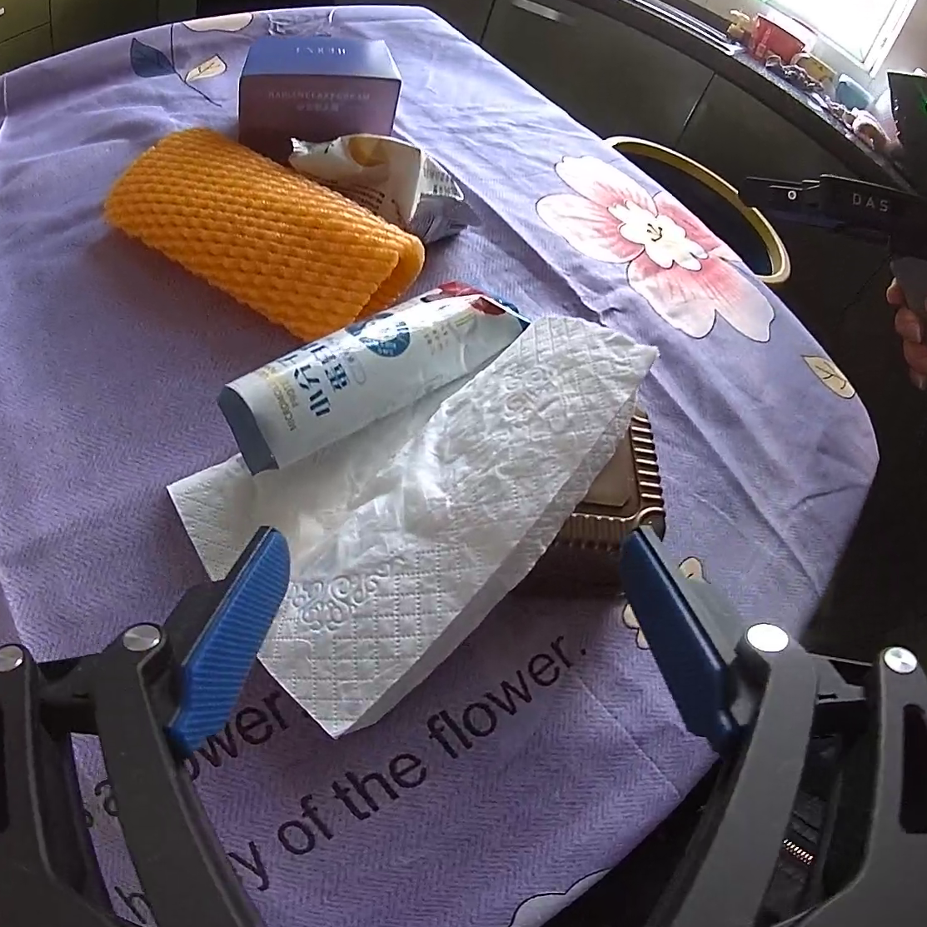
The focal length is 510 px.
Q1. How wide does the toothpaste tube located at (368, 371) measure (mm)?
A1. About 28mm.

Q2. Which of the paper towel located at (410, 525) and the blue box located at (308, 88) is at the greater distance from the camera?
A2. The blue box.

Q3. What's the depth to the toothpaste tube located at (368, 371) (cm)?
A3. About 13.8cm.

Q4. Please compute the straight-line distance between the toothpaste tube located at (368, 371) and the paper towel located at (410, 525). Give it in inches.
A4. About 1.7in.

